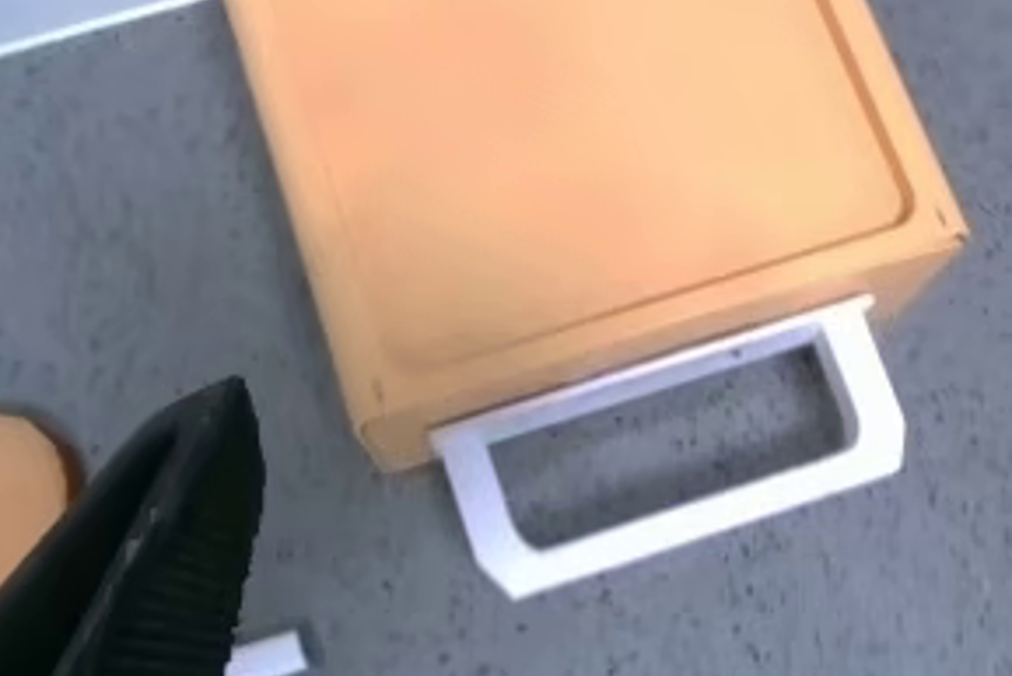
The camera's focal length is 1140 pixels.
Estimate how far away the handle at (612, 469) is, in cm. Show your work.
Real span ≈ 14.4 cm
Opposite edges: (464, 518), (887, 381)
Span in the image = √((887 − 464)² + (518 − 381)²) = 445 px
Depth = focal length × real span ÷ span in the image = 1140 × 14.4 ÷ 445 = 36.9 cm
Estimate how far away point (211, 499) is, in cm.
10.6
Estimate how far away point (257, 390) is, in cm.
40.2
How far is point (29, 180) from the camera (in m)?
0.416
